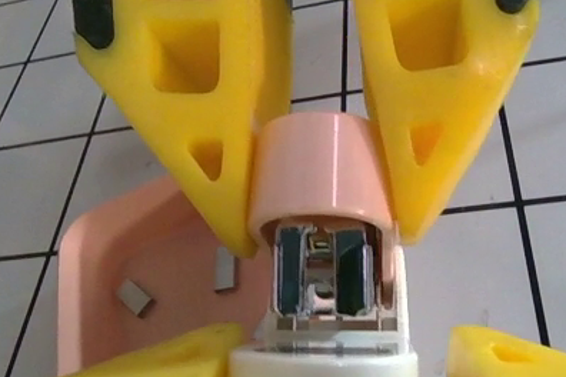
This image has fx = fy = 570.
For the fingertips, which is closer: the pink tray at <113, 259> or the stapler at <326, 273>? Answer: Between the pink tray at <113, 259> and the stapler at <326, 273>, the end effector is closest to the stapler.
